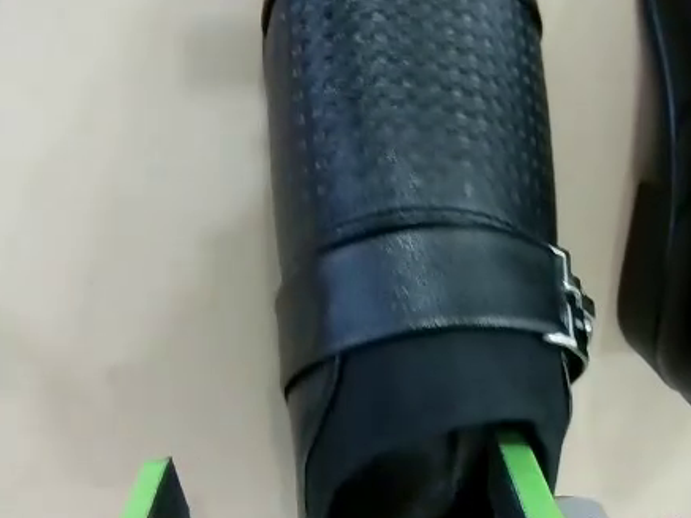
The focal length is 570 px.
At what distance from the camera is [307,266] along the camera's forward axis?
0.419 ft

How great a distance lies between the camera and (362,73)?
130 mm

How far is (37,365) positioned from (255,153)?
0.11 m

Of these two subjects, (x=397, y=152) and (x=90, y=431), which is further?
(x=90, y=431)

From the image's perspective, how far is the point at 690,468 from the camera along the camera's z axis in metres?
0.26

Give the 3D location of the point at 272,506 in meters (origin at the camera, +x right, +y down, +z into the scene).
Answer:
(-0.029, 0.101, 0.219)

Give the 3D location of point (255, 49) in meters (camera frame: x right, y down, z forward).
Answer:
(-0.028, -0.067, 0.173)

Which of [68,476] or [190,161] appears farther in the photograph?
[68,476]

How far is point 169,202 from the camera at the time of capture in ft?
0.60

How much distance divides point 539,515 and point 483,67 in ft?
0.33

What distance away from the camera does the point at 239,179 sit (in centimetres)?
18.3

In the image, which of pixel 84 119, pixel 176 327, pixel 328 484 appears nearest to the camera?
pixel 328 484

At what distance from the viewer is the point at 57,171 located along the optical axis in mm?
172

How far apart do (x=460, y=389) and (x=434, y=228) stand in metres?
0.03

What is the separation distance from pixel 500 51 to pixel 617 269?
12.0 cm

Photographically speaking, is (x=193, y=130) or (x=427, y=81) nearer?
(x=427, y=81)

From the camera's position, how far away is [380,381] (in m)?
0.11

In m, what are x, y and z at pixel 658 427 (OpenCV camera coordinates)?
(0.153, 0.079, 0.242)

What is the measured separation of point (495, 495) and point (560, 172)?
12.8 cm

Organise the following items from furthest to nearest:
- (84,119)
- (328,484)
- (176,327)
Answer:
1. (176,327)
2. (84,119)
3. (328,484)

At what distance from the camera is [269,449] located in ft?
0.69

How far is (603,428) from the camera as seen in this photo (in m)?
0.24
